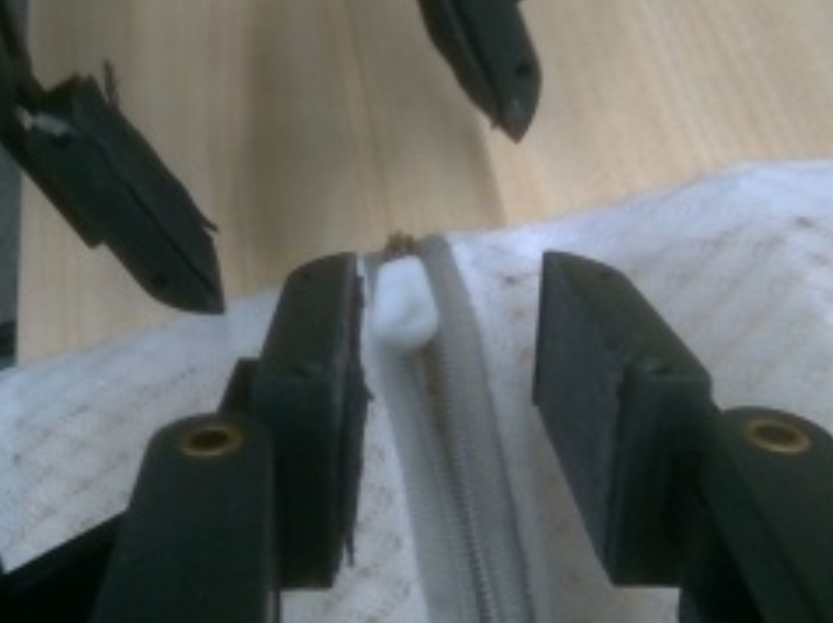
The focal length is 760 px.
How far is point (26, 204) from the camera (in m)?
0.169
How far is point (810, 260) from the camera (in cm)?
12.8
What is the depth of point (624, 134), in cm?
14.6
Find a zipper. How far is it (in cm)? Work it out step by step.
Pixel: (435, 386)
Edges: (408, 471), (501, 452)
Apparent span = sqrt((501 - 408)^2 + (471 - 452)^2) = 95 px
Physical span ≈ 1.6 cm
Distance from the camera = focal length * physical span / apparent span = 760 * 1.6 / 95 = 12.8 cm
